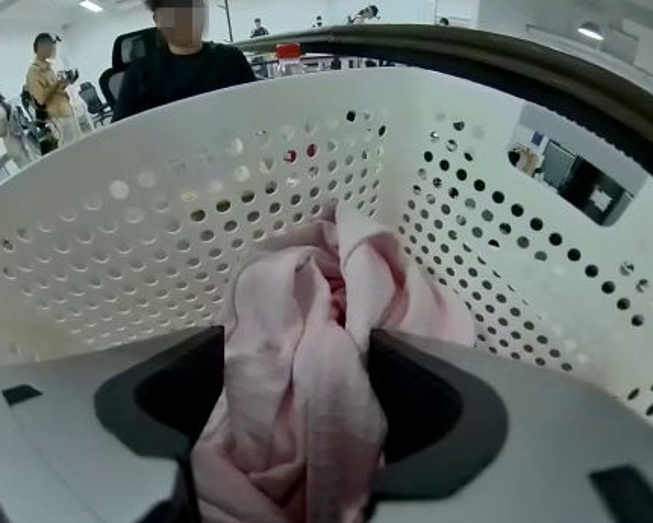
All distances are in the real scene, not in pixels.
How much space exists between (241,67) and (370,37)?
56.8cm

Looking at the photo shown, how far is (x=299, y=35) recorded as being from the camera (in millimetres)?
491

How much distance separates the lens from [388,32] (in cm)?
29.3

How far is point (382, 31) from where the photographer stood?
0.300 m

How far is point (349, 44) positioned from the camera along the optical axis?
1.242ft

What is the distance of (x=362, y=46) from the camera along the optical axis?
0.357m

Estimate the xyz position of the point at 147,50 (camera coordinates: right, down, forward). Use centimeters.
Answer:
(-68.8, -80.2, 48.0)

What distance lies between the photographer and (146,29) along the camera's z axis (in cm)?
43.8

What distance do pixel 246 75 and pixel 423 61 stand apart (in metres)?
0.690

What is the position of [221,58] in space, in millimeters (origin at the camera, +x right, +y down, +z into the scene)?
(-358, -713, 551)

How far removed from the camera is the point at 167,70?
472mm

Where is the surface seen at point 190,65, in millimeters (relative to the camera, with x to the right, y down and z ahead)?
(-448, -645, 499)

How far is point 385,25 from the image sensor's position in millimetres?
291

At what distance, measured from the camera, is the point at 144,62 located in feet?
1.439
